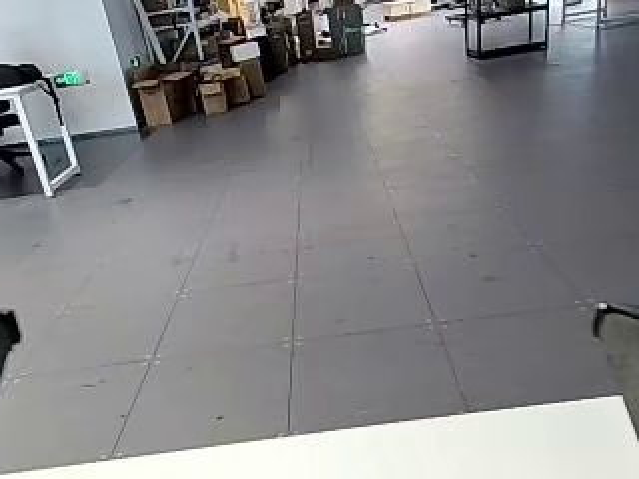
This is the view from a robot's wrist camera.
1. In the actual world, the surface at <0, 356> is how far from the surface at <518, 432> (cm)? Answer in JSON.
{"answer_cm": 49.8}
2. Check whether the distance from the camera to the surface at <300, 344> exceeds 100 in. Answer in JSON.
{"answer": false}
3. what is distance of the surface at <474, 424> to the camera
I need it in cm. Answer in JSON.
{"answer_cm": 53.2}
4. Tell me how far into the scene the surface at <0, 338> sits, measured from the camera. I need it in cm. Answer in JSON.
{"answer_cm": 10.0}
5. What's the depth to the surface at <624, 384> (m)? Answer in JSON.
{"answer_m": 0.088}
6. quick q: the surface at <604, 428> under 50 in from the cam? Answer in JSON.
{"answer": true}
